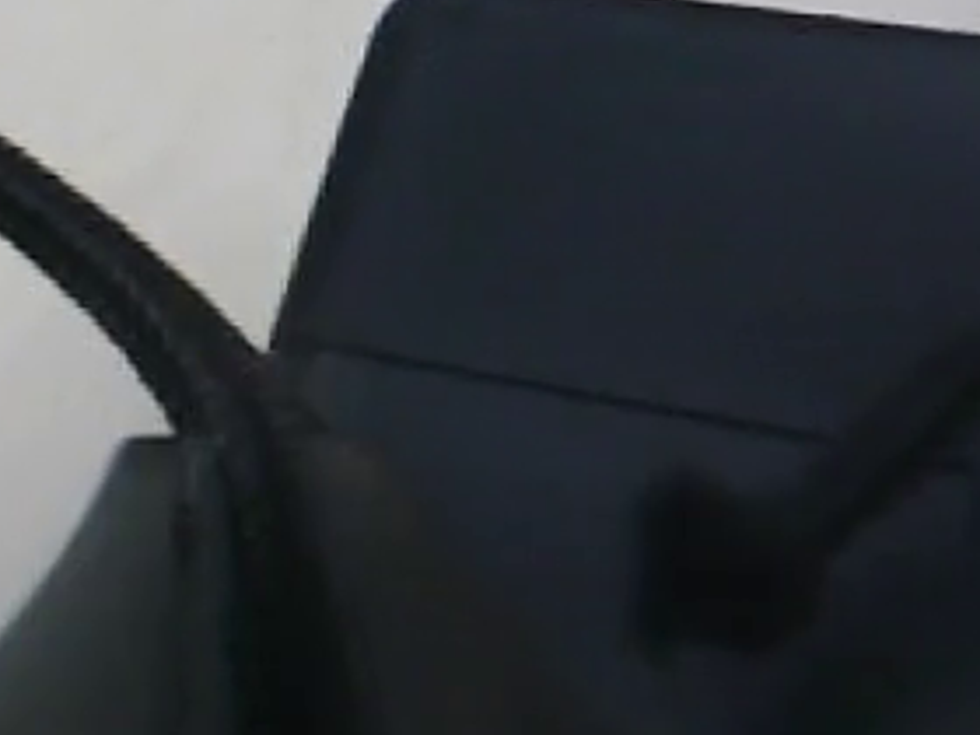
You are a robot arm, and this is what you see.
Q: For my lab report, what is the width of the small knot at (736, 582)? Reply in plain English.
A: Something like 1.7 cm.
